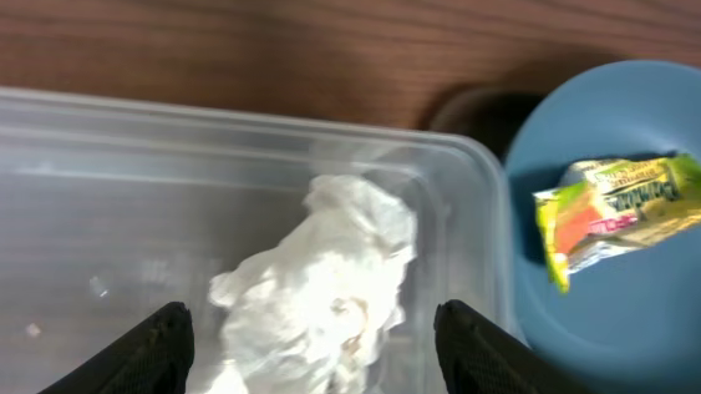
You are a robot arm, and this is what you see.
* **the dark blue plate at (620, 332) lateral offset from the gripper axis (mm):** 184 right
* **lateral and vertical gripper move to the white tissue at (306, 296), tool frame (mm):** 1 left, 46 down
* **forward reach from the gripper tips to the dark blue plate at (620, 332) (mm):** 104
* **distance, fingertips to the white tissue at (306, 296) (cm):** 7.5
